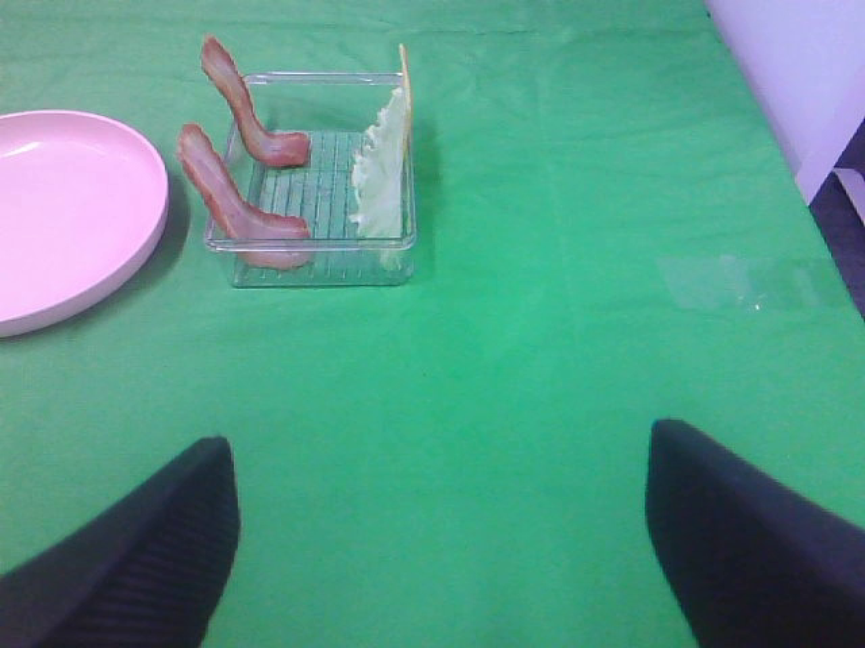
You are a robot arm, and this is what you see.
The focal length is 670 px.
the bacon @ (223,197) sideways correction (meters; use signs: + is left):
0.13
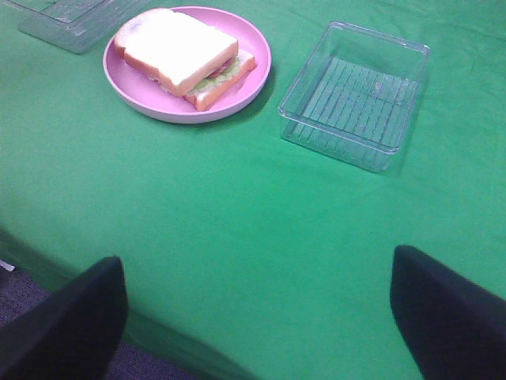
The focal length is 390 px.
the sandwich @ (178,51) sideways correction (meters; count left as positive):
0.08
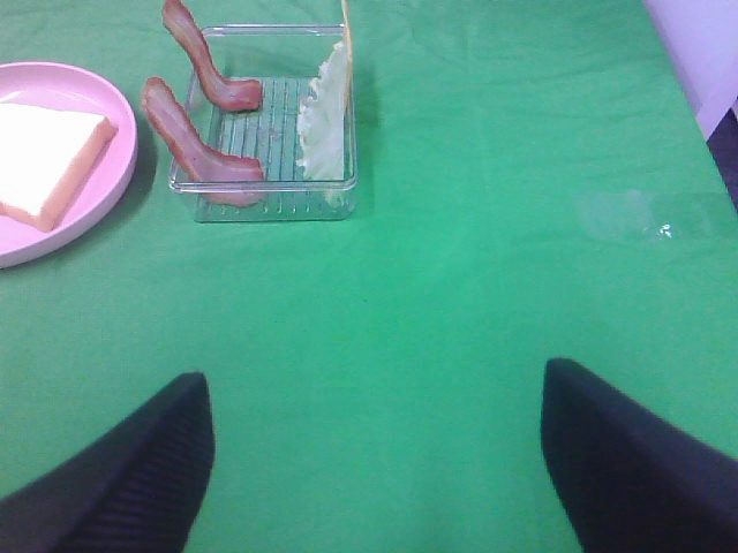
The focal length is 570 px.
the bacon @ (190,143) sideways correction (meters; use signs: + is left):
0.12
